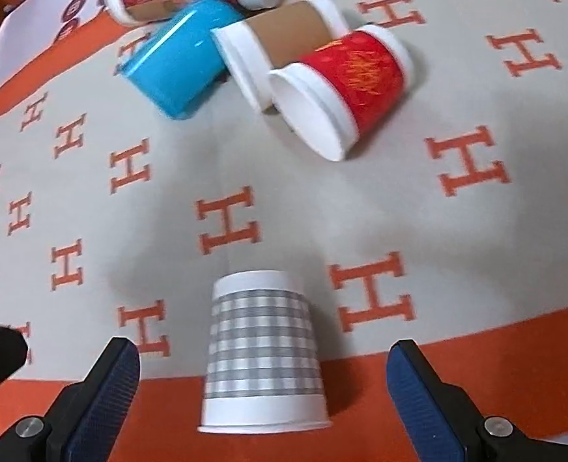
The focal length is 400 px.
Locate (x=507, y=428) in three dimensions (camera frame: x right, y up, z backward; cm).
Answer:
(5.3, -4.5, -7.4)

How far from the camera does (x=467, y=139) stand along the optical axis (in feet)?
0.82

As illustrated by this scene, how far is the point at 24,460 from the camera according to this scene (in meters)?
0.06

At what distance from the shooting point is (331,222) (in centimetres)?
26.7

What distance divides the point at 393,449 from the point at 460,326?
0.282 feet

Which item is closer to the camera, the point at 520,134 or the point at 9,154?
the point at 520,134

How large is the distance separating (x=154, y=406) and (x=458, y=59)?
0.35 meters

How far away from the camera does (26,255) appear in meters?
0.37

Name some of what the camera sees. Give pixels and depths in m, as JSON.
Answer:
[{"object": "grey-checked paper cup", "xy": [261, 352], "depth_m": 0.195}]

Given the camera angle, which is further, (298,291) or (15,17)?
(15,17)

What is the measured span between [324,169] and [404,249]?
8.0 cm

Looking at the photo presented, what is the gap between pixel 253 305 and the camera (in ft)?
0.69

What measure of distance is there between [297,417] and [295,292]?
0.07 m

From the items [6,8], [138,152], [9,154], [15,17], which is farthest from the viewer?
[6,8]

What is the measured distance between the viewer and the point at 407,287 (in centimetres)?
23.9

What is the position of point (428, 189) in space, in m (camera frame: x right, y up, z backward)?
(0.095, 0.027, -0.250)

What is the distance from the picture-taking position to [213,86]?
1.102 ft

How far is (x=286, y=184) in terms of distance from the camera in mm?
286
